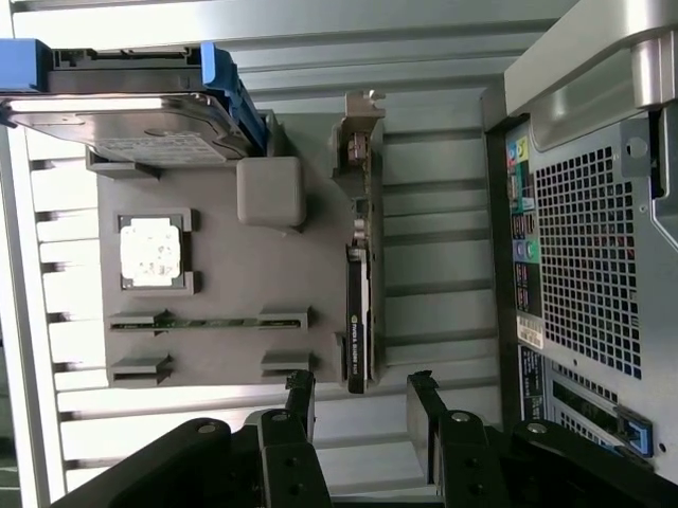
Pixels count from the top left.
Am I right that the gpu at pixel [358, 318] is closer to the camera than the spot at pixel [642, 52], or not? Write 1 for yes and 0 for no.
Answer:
0
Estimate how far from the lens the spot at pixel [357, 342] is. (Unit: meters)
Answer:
The spot at pixel [357, 342] is at a depth of 0.251 meters.
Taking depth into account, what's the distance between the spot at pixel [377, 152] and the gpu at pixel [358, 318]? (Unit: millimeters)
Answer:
Going straight from the spot at pixel [377, 152] to the gpu at pixel [358, 318] covers 138 millimeters.
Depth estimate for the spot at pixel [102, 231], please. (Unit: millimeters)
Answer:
The distance from the camera to the spot at pixel [102, 231] is 316 millimeters.
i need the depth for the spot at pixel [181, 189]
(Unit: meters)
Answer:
The spot at pixel [181, 189] sits 0.318 meters from the camera.
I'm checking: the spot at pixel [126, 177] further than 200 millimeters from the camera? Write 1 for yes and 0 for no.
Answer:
1
